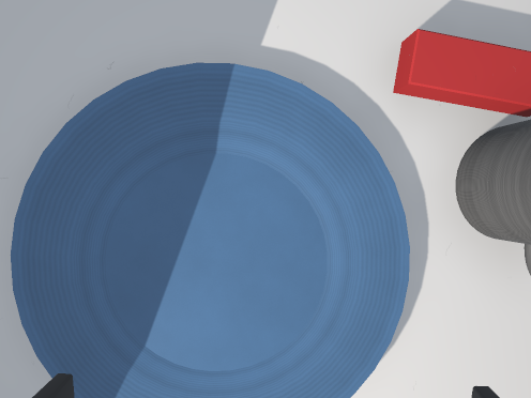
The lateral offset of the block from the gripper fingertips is 13.2 cm to the right.
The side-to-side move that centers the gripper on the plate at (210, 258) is 4.4 cm to the left.
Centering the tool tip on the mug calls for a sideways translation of 14.2 cm to the right.
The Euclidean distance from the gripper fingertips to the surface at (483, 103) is 26.9 cm.
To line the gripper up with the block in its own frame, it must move 11.0 cm up.
